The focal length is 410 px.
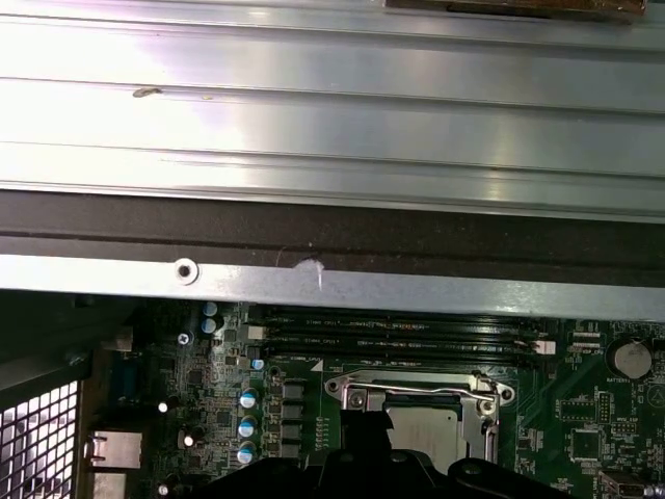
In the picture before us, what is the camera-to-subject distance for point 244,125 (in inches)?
9.82

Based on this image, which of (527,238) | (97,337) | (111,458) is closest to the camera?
(527,238)

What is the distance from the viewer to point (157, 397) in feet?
0.72

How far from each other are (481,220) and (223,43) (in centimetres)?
23.2

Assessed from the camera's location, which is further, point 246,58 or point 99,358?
point 246,58

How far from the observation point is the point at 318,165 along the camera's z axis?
0.25 metres

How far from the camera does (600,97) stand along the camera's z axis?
24.7 centimetres

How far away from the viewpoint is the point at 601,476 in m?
0.22

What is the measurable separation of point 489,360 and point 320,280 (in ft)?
0.58

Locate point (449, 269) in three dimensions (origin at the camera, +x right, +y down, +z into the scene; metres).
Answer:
(0.022, 0.003, 0.076)

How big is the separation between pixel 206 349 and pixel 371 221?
6.87 inches

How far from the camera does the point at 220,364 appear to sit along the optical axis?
8.71 inches

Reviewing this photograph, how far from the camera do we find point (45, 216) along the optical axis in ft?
0.24

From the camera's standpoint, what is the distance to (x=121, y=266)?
7.5cm

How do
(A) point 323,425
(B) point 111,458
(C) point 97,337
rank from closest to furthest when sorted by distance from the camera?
(C) point 97,337 < (B) point 111,458 < (A) point 323,425

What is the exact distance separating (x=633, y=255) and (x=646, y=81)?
0.790 feet

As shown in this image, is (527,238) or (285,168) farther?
(285,168)

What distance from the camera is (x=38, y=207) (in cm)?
7.5

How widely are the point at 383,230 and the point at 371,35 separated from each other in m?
0.22

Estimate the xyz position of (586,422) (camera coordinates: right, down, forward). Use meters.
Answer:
(0.139, 0.092, 0.222)

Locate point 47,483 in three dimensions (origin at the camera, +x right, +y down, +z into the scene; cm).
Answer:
(-11.7, 9.4, 16.6)

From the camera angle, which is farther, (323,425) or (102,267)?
(323,425)

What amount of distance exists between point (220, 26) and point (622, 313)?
26.0 centimetres
